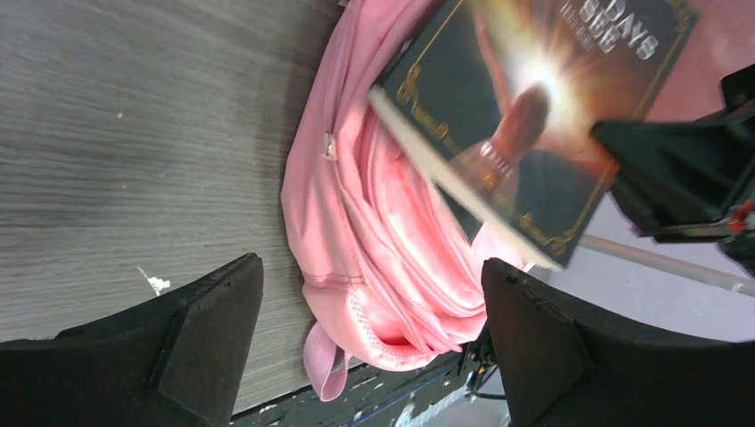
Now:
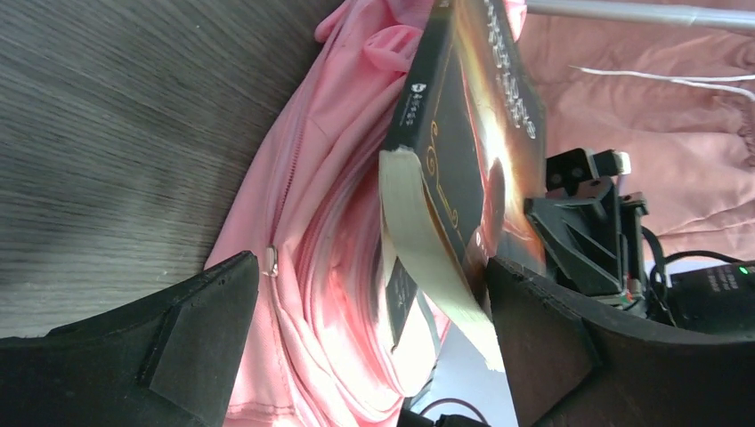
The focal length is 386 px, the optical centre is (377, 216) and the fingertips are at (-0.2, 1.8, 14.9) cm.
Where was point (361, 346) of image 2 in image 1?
[433, 239]
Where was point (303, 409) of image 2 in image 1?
[371, 279]
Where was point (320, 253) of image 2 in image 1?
[378, 142]
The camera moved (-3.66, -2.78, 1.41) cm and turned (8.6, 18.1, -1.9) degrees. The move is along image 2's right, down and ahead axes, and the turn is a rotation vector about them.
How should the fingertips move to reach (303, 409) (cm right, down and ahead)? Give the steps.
In image 1: (371, 279)
Lens distortion: small
With the camera's turn undone = (371, 279) rotated by (-8.6, -18.1, 1.9) degrees = (238, 344)
Disparity in x = 238 - 303 = -65 px
Pixels from centre = 238 - 377 = -139 px
Depth = (focal length * move right - pixels from centre * move ahead) / disparity = (386 * (-3.66) - (-139) * 1.41) / (-65) = (-1412.76 - (-195.99)) / (-65) = -1216.77 / (-65) = 18.7 cm
Right of the camera = (x - centre x) * depth / focal length = (303 - 377) * 18.7 / 386 = -3.6 cm
Down from the camera = (y - centre y) * depth / focal length = (409 - 216) * 18.7 / 386 = 9.3 cm
Offset = (right, down, depth) - fingertips = (-3.6, 9.3, 18.7) - (-0.2, 1.8, 14.9) = (-3.4, 7.5, 3.8) cm
Would closing now pinch that exact spot? no
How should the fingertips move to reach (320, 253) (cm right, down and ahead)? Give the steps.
In image 1: (378, 142)
Lens distortion: small
With the camera's turn undone = (378, 142) rotated by (-8.6, -18.1, 1.9) degrees = (254, 197)
Disparity in x = 254 - 320 = -66 px
Pixels from centre = 254 - 377 = -123 px
Depth = (focal length * move right - pixels from centre * move ahead) / disparity = (386 * (-3.66) - (-123) * 1.41) / (-66) = (-1412.76 - (-173.43)) / (-66) = -1239.33 / (-66) = 18.8 cm
Right of the camera = (x - centre x) * depth / focal length = (320 - 377) * 18.8 / 386 = -2.8 cm
Down from the camera = (y - centre y) * depth / focal length = (253 - 216) * 18.8 / 386 = 1.8 cm
Offset = (right, down, depth) - fingertips = (-2.8, 1.8, 18.8) - (-0.2, 1.8, 14.9) = (-2.6, 0.0, 3.9) cm
Would closing now pinch that exact spot? no
